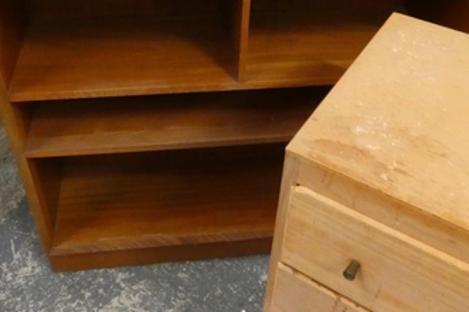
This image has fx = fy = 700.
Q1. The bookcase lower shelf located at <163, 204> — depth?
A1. 151 centimetres

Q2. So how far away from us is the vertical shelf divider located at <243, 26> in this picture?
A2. 118 centimetres

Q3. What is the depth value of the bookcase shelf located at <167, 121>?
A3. 134 centimetres

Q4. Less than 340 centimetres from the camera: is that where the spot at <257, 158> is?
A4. Yes

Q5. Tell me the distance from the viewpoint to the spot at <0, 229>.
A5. 151 centimetres

